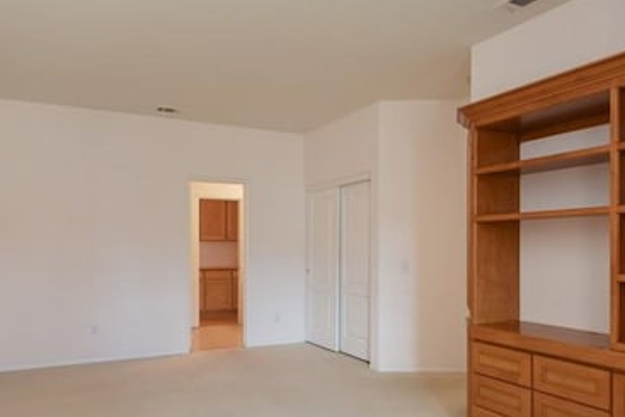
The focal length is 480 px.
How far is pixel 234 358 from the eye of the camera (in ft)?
16.7

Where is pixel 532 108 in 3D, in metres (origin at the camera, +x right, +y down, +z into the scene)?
(1.20, -0.54, 3.01)

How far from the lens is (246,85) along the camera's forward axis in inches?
172

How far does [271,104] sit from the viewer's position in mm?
4971

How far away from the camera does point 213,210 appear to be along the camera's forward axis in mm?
8321

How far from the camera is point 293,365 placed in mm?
4893

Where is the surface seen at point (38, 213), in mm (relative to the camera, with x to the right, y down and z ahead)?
(-2765, 46, 4487)

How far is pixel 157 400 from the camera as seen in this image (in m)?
3.56

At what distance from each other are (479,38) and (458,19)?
1.23 ft

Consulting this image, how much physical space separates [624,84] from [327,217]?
3.56 meters

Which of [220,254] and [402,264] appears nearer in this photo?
[402,264]

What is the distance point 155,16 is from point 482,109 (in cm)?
211

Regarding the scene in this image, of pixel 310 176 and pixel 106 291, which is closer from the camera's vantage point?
pixel 106 291

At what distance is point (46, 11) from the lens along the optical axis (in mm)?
2836

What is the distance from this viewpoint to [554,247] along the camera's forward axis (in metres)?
3.31

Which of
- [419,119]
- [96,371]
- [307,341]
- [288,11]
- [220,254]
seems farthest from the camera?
[220,254]

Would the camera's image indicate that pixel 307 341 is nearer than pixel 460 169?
No

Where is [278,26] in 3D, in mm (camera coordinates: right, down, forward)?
(-248, -1174, 3260)

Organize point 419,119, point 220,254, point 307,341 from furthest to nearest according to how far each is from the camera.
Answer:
point 220,254 > point 307,341 > point 419,119

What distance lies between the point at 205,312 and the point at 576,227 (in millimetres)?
6358

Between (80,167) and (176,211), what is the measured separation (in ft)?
3.67

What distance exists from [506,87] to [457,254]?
1.95 meters

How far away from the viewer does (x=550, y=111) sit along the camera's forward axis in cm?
307
